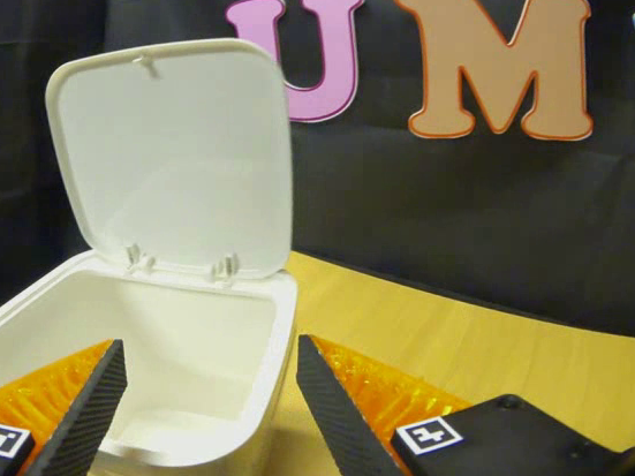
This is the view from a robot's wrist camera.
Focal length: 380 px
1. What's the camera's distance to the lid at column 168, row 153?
24.6 cm
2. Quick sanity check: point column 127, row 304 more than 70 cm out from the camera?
no
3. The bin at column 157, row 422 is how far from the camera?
38.8 cm
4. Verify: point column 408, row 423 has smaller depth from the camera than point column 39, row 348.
yes
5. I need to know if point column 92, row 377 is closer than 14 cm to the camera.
yes
